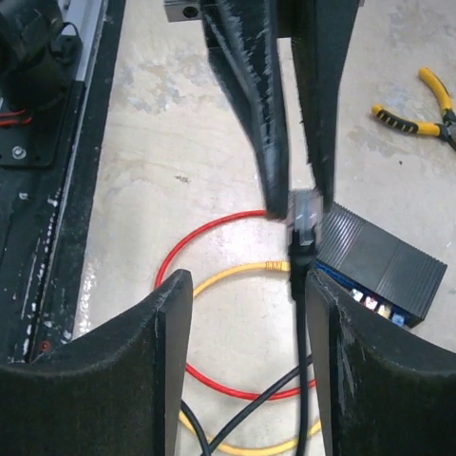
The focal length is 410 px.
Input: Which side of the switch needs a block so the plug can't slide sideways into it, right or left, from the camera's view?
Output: left
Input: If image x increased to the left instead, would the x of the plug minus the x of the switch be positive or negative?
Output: positive
